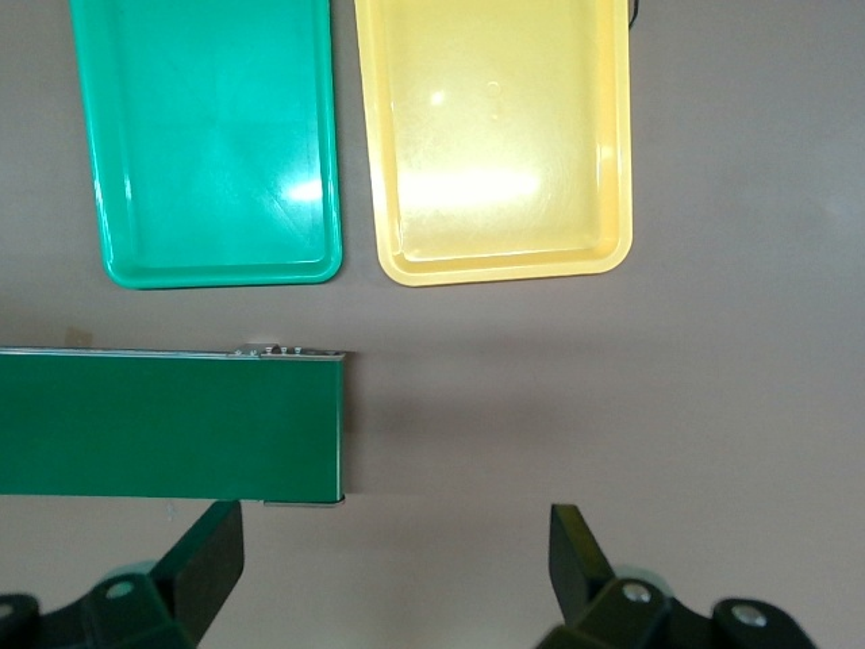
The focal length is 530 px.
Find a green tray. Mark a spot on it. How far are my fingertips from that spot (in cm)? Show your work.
Where the fingertips would meet: pixel (401, 517), depth ≈ 16.4 cm
Green tray: pixel (208, 95), depth ≈ 54.4 cm
Forward = object depth − fingertip depth = 54.4 − 16.4 = 38.0 cm
Right of the fingertips ≈ -22.8 cm
Down from the fingertips ≈ -30.2 cm
Distance = √(forward² + right² + down²) = √(38.0² + (-22.8)² + (-30.2)²) = 53.6 cm
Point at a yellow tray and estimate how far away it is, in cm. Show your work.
Location: (496, 100)
Edges: (369, 143), (628, 138)
Span in the image = √((628 − 369)² + (143 − 138)²) = 259 px
Actual span ≈ 26.4 cm
Distance from the camera = focal length × actual span / span in the image = 530 × 26.4 / 259 = 54.0 cm
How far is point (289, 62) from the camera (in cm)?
53.9
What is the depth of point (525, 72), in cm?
54.0
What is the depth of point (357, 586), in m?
0.624
